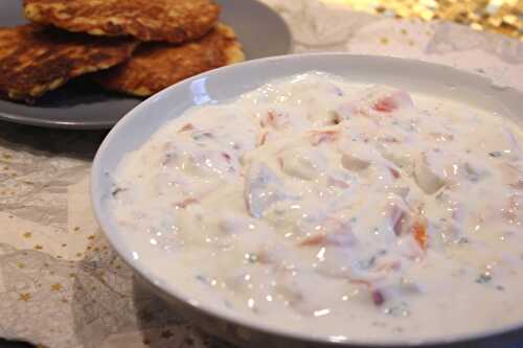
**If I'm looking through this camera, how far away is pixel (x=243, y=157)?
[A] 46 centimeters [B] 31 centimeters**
[A]

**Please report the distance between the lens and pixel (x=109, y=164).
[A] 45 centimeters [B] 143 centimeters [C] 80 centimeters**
[A]

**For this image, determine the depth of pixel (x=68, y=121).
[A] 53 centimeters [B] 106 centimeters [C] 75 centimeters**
[A]

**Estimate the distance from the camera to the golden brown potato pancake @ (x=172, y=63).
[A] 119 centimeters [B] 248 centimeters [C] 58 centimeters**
[C]

